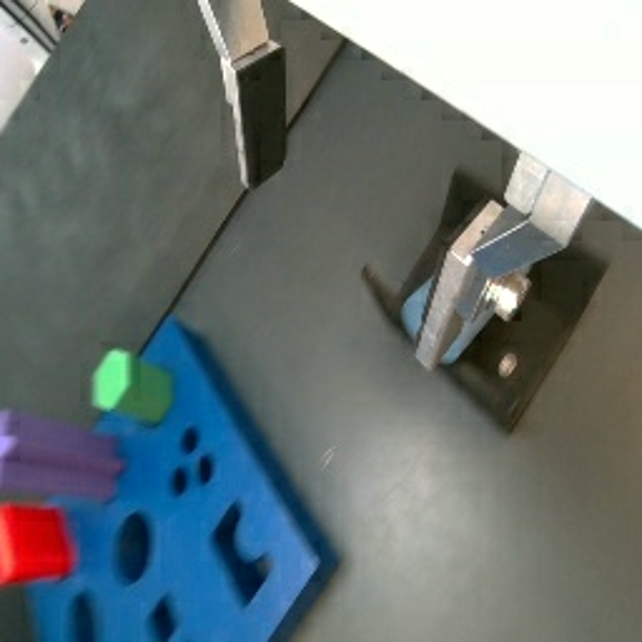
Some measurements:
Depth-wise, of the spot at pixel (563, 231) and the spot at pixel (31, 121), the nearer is the spot at pixel (563, 231).
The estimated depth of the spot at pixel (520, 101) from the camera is 66 mm.
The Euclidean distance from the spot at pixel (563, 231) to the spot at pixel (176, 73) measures 423 mm.
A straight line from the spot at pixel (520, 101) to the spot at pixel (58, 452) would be 351 mm long.
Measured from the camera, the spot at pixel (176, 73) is 413 mm away.
